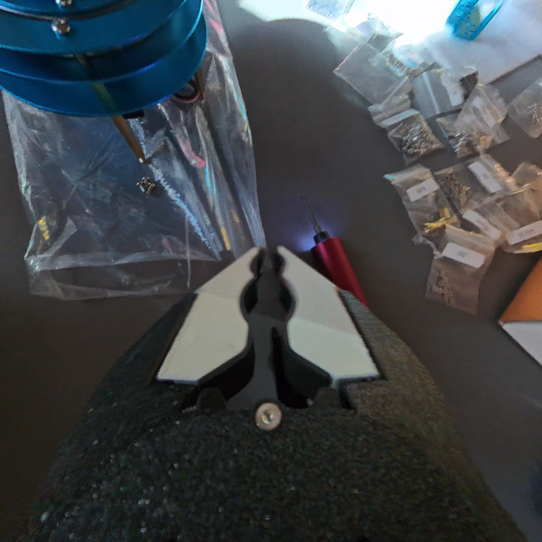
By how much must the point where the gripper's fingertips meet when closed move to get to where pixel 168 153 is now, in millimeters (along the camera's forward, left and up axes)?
(12, 73, 70)

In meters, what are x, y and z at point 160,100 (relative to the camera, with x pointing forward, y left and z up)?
(0.114, 0.055, 0.085)

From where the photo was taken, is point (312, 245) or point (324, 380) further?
point (312, 245)

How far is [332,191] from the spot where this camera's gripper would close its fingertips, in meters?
0.07

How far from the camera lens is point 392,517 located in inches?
1.51

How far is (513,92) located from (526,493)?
0.33 m

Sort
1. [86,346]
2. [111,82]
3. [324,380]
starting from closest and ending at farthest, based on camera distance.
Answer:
[324,380], [111,82], [86,346]

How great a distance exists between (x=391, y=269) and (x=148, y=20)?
0.609 feet

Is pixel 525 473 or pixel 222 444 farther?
pixel 525 473

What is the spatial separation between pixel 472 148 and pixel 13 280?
1.157ft

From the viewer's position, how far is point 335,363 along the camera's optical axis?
0.07 metres

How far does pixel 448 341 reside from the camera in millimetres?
160

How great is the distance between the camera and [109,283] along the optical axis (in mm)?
143

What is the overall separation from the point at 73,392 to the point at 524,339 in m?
0.29

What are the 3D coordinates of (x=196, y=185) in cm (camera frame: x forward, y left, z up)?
(16.2, 5.3, 6.1)

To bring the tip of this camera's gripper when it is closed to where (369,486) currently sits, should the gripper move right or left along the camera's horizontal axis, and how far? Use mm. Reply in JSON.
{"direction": "right", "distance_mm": 19}

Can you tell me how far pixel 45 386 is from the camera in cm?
12.8

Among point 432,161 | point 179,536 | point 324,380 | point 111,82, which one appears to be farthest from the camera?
point 432,161

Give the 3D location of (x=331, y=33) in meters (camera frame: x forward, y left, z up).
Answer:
(0.207, -0.055, 0.216)

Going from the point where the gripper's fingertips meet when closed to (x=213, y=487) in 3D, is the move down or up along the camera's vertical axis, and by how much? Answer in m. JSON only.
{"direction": "down", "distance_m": 0.055}

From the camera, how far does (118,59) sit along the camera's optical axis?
0.09m

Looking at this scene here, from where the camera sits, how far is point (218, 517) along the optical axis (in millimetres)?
38

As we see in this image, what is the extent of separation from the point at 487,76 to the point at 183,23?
10.96 inches

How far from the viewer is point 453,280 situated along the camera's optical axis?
17.0 cm

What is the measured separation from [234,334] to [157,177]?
0.14 metres

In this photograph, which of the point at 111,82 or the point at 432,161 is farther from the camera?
the point at 432,161

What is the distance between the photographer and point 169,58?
0.11 m
